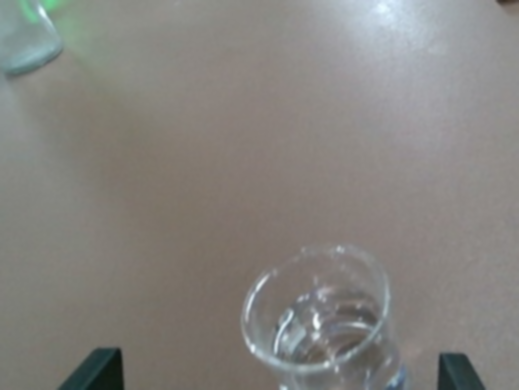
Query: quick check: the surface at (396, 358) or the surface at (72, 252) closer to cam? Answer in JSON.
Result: {"result": "surface at (396, 358)"}
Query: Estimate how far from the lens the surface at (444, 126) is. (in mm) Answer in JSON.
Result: {"result_mm": 310}
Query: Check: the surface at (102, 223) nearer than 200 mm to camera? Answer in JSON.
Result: {"result": false}
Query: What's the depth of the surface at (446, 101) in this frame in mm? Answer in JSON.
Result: {"result_mm": 328}
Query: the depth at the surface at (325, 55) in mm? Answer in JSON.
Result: {"result_mm": 422}
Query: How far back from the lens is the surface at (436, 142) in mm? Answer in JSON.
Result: {"result_mm": 300}
